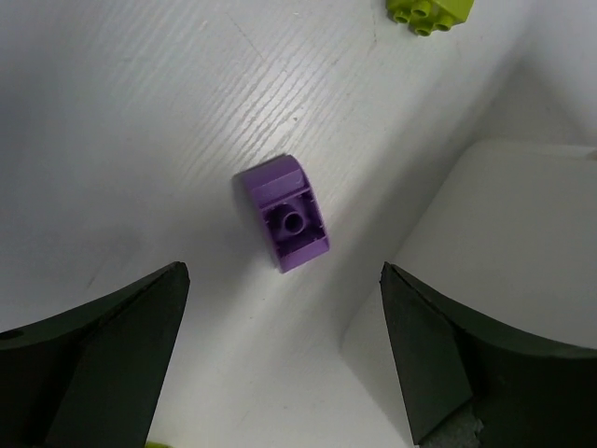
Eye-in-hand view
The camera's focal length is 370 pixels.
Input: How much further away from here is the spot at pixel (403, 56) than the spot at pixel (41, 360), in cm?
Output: about 14.8 centimetres
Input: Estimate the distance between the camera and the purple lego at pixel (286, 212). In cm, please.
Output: about 19.4 centimetres
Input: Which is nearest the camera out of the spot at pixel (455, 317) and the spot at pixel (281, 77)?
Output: the spot at pixel (455, 317)
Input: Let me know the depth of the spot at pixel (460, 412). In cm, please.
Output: about 7.7 centimetres
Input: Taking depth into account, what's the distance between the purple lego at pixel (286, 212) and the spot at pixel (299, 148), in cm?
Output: about 4.0 centimetres
